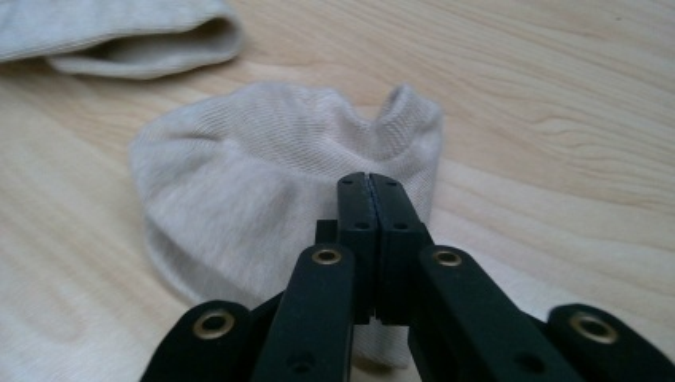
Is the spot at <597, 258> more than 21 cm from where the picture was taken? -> No
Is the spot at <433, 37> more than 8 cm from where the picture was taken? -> Yes
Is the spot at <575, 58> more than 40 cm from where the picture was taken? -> No
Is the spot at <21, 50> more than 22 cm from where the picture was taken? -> No
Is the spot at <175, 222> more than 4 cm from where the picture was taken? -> Yes
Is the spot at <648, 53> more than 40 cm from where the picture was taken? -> No
